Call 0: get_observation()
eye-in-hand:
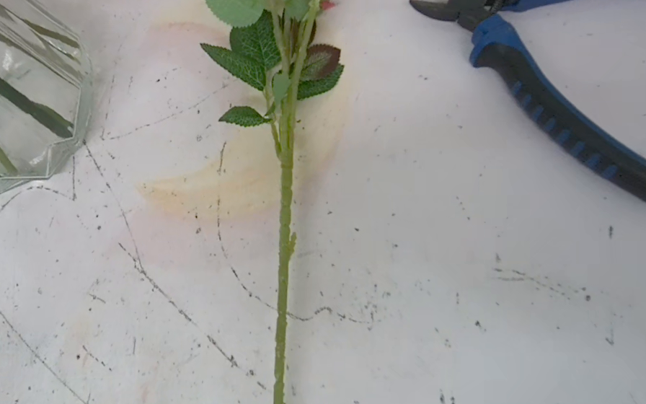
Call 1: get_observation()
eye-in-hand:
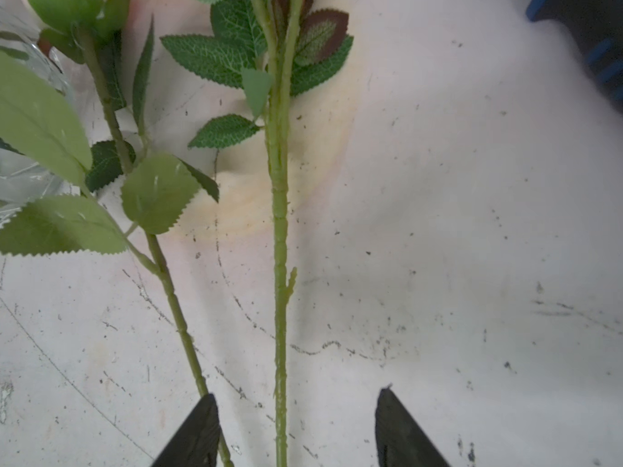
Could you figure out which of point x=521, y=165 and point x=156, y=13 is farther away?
Point x=156, y=13 is farther.

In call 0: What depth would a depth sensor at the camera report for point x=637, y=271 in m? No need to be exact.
About 0.25 meters.

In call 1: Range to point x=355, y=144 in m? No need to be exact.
It's about 0.14 meters away.

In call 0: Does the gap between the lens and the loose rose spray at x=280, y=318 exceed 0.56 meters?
Nope.

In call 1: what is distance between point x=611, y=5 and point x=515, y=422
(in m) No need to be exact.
Around 0.14 meters.

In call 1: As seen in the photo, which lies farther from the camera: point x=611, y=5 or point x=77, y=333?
point x=77, y=333

